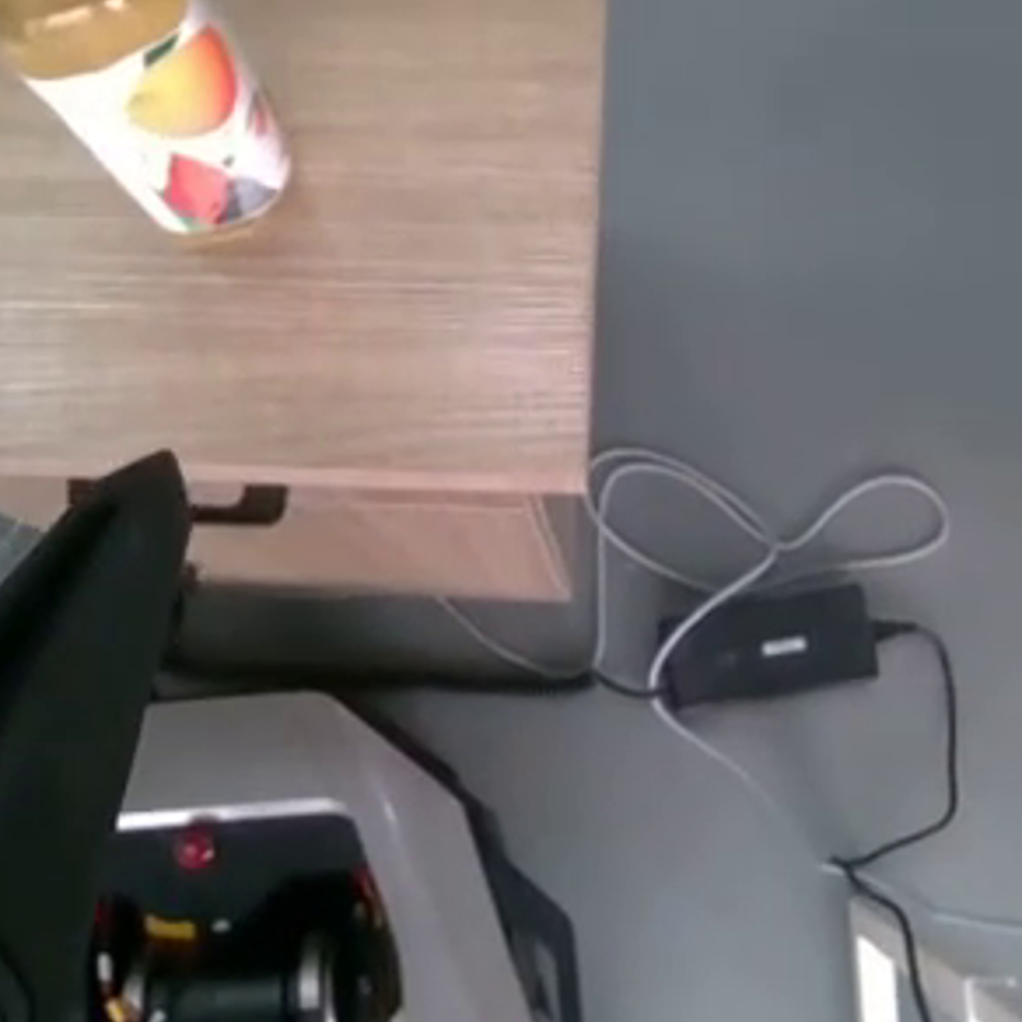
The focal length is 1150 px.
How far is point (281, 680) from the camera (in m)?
1.209
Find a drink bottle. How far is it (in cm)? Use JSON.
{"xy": [113, 57], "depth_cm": 34.1}
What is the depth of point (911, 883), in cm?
115.0
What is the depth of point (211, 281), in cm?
46.6
